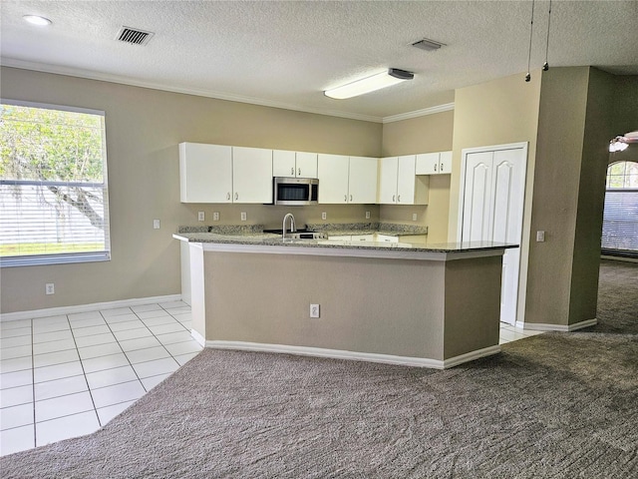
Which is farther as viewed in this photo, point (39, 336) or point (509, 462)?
point (39, 336)

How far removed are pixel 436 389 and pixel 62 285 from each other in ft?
13.7

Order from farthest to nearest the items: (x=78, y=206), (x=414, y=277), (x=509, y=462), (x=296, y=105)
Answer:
(x=296, y=105) → (x=78, y=206) → (x=414, y=277) → (x=509, y=462)

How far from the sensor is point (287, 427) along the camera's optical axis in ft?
7.85

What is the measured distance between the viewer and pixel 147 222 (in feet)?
16.4

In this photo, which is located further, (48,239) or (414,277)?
(48,239)

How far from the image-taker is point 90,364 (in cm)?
328

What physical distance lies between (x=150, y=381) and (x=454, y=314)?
241 centimetres

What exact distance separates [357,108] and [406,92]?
1151 mm

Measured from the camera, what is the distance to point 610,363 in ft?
11.3

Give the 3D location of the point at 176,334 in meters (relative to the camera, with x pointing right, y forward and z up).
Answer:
(-1.42, 4.01, -0.95)

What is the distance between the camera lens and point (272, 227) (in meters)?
5.99

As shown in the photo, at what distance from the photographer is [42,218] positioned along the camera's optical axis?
4434mm

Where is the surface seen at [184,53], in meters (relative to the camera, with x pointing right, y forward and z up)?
(-1.27, 3.79, 1.75)

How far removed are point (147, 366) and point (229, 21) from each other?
279cm

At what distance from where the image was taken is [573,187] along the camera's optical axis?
416 centimetres

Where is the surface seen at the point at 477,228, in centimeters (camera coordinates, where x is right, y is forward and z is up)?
(189, 480, 14)

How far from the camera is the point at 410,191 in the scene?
20.1ft

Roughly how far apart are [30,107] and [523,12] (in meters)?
4.73

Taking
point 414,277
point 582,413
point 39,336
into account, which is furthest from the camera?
point 39,336

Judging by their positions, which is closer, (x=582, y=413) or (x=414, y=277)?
(x=582, y=413)

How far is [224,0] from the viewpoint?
2.75 metres

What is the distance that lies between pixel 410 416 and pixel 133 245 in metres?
3.89
